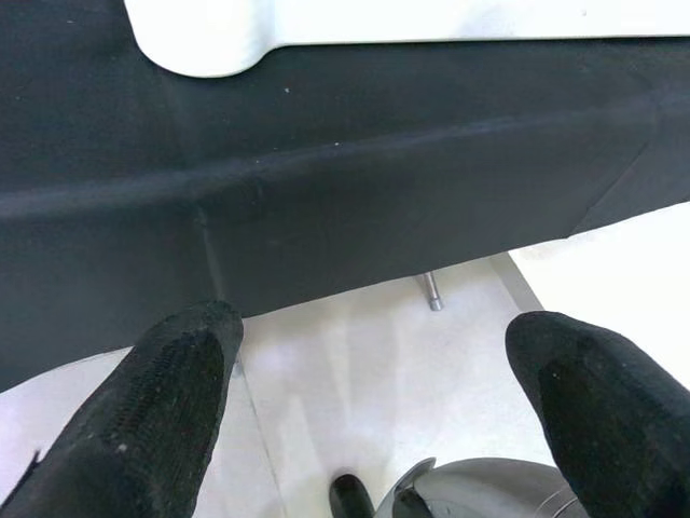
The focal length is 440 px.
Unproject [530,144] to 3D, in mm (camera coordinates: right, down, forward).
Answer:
(101, -63, 237)

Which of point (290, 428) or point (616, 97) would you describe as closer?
point (616, 97)

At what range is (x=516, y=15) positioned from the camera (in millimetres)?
246

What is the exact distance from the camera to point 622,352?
0.072m

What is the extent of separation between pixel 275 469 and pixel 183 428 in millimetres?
735

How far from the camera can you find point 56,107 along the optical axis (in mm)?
175

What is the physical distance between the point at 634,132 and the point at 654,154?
1.78 inches

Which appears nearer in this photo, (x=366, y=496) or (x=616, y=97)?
(x=616, y=97)

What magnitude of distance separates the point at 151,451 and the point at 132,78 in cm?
18.0

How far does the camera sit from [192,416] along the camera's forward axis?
0.237 ft

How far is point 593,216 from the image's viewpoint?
13.35 inches

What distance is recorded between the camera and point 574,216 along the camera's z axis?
0.329 metres

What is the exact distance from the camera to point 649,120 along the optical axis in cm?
26.1

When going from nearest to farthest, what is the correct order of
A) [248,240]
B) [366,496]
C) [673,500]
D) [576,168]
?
1. [673,500]
2. [248,240]
3. [576,168]
4. [366,496]

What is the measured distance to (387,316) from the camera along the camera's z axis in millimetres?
915

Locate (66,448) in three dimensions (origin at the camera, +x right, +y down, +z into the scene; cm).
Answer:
(-3.7, 2.5, 5.8)

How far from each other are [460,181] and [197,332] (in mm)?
193

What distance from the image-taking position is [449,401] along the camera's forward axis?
2.750ft

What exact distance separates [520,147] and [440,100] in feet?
0.171

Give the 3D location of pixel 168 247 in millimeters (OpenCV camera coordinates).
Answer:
(-81, -6, 201)

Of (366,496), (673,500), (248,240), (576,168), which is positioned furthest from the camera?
(366,496)

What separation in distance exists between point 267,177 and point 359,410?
0.687m

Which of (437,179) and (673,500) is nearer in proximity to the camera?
(673,500)
